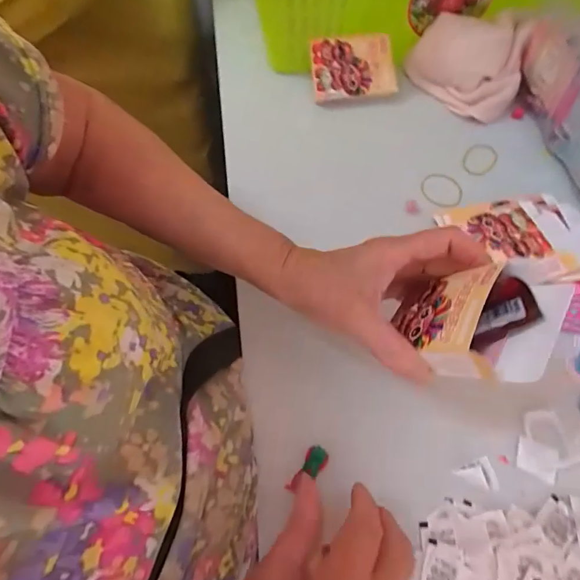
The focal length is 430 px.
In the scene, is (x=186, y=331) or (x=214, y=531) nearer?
(x=214, y=531)

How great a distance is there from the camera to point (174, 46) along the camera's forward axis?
626 mm

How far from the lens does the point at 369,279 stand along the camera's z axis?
0.882 feet

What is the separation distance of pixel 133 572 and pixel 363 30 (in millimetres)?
530

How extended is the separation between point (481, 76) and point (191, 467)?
46.7 cm

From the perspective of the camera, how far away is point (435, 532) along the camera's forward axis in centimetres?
28.7

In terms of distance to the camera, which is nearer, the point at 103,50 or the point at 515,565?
the point at 515,565

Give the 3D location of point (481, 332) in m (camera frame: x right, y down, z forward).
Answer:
(0.109, 0.024, 0.234)

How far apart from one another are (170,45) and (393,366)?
0.596 metres

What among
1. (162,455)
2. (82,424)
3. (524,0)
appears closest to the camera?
(82,424)

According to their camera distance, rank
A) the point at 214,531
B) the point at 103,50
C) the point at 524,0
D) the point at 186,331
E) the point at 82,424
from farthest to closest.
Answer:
the point at 103,50 → the point at 524,0 → the point at 186,331 → the point at 214,531 → the point at 82,424

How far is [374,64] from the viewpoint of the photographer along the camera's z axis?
0.464 meters

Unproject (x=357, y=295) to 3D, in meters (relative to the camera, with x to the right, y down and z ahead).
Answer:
(0.044, 0.003, 0.271)

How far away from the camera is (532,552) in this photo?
276 millimetres

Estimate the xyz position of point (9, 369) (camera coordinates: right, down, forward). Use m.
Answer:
(-0.101, 0.028, 0.167)

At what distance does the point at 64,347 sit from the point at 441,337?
18.6 centimetres

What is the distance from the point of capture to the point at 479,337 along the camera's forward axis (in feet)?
0.769

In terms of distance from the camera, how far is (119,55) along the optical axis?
62.8 centimetres

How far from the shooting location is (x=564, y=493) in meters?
0.291

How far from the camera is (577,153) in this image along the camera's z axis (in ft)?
1.294

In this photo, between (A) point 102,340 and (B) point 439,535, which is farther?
(B) point 439,535

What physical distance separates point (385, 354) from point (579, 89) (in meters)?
0.347
